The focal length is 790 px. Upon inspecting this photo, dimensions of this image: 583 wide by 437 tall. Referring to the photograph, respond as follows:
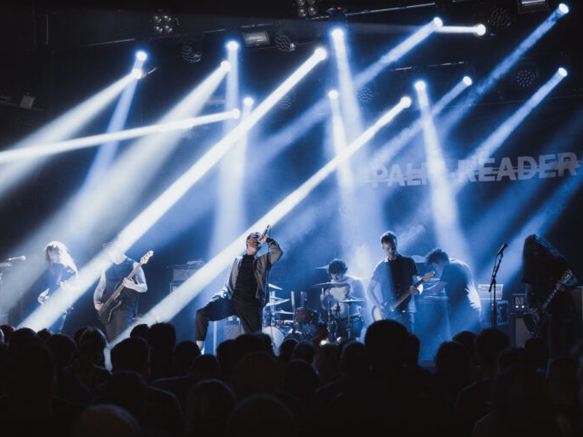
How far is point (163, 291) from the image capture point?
656 inches

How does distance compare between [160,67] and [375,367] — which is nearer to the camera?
[375,367]

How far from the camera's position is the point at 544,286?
9.78 m

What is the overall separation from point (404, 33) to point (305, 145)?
3221mm

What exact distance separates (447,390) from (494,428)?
74.6 inches

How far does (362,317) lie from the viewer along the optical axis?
42.5ft

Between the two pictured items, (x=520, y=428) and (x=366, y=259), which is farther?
(x=366, y=259)

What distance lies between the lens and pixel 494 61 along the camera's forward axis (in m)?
14.2

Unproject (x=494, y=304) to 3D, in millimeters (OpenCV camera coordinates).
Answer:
(2672, 1138, 10390)

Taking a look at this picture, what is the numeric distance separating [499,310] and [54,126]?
8614 mm

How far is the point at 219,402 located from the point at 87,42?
1084 centimetres

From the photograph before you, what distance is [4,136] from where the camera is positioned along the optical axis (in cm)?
1456

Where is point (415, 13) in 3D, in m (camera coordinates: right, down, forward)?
(2.16, -3.57, 13.72)

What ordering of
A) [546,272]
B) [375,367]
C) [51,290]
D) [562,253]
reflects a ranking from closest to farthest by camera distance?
[375,367], [546,272], [51,290], [562,253]

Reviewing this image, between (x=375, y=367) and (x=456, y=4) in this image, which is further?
(x=456, y=4)

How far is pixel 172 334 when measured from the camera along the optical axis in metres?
6.25

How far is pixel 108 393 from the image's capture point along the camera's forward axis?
3.62 m

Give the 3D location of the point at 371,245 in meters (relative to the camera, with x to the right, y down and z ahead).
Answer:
(1.63, 0.55, 16.00)

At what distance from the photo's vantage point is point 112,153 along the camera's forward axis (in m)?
15.7

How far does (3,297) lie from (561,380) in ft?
39.4

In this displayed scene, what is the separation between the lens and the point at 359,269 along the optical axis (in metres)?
15.9

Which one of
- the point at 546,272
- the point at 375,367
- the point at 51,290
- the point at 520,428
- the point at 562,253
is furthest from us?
the point at 562,253

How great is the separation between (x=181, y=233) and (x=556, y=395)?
13.2m
